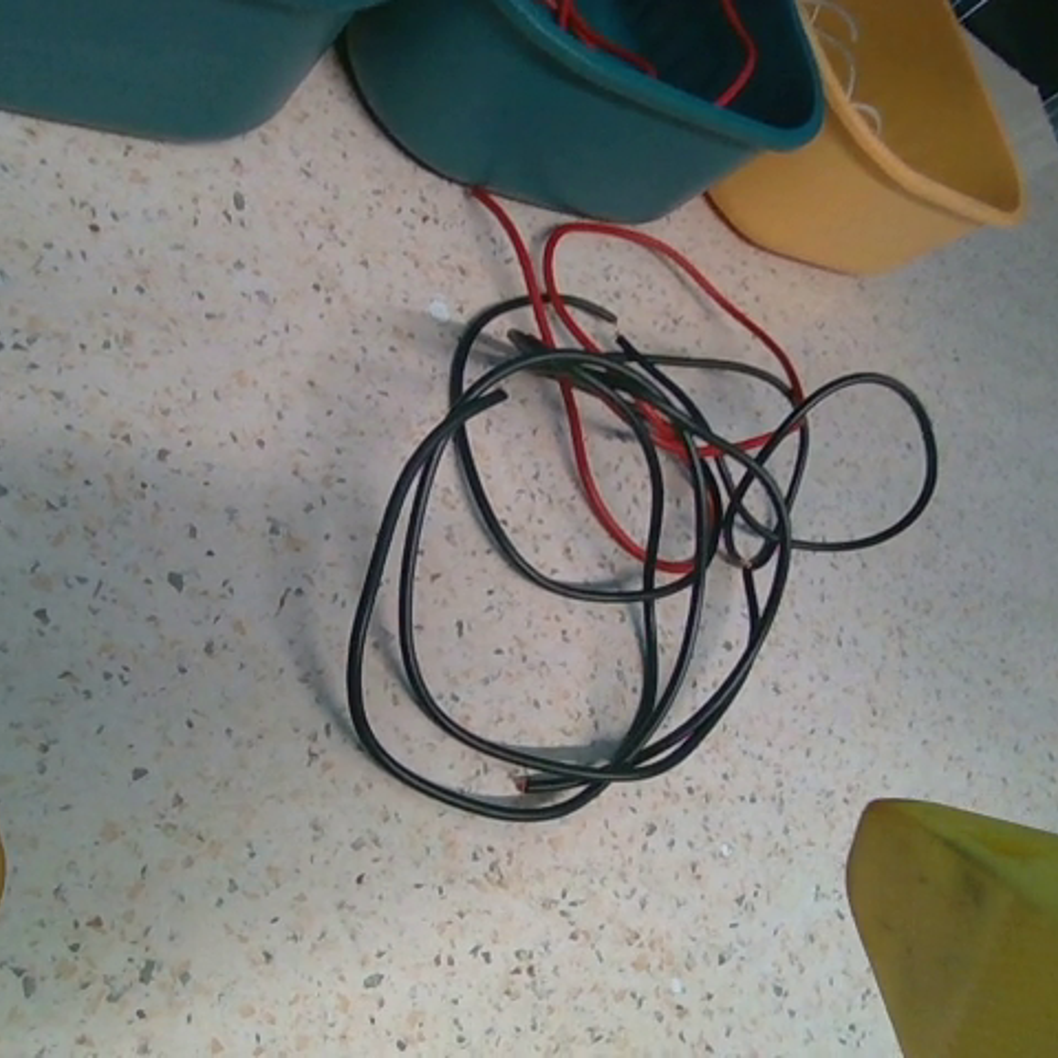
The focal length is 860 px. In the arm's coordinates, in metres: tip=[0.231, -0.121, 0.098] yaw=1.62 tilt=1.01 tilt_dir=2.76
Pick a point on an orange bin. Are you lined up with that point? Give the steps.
Orange bin: at (907, 170)
Going straight down, the gripper lands at: (164, 864)
Error right in the picture ≈ 0.217 m
Error up in the picture ≈ 0.236 m
Picture right, in the arm's axes = (cos(yaw), sin(yaw)) = (cos(1.62), sin(1.62)) = (-0.049, 0.999)
Picture up, in the arm's axes = (-sin(yaw), cos(yaw)) = (-0.999, -0.049)
Move = error right × picture right + error up × picture up = 0.217 × (-0.049, 0.999) + 0.236 × (-0.999, -0.049) = (-0.246, 0.205) m
Goal = tip + move = (0.231, -0.121) + (-0.246, 0.205) = (-0.015, 0.084) m
Length of the move = √((-0.246)² + 0.205²) = 0.320 m
Lined up (within 0.02 m)? 0.320 ≥ 0.02, so no
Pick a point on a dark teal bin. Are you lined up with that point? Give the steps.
Dark teal bin: at (501, 100)
Going straight down, the gripper lands at: (164, 864)
Error right in the picture ≈ 0.054 m
Error up in the picture ≈ 0.193 m
Picture right, in the arm's axes = (cos(yaw), sin(yaw)) = (cos(1.62), sin(1.62)) = (-0.049, 0.999)
Picture up, in the arm's axes = (-sin(yaw), cos(yaw)) = (-0.999, -0.049)
Move = error right × picture right + error up × picture up = 0.054 × (-0.049, 0.999) + 0.193 × (-0.999, -0.049) = (-0.195, 0.044) m
Goal = tip + move = (0.231, -0.121) + (-0.195, 0.044) = (0.036, -0.077) m
Length of the move = √((-0.195)² + 0.044²) = 0.200 m
Lined up (within 0.02 m)? 0.200 ≥ 0.02, so no
